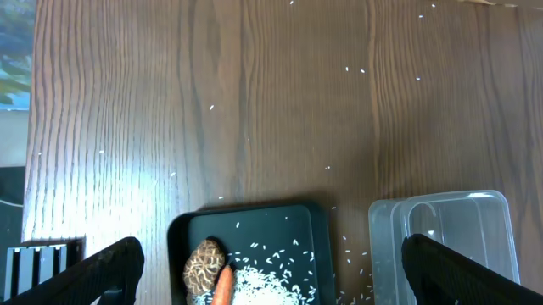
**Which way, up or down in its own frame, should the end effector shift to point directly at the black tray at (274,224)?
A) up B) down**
B

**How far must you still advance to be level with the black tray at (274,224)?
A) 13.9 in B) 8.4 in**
B

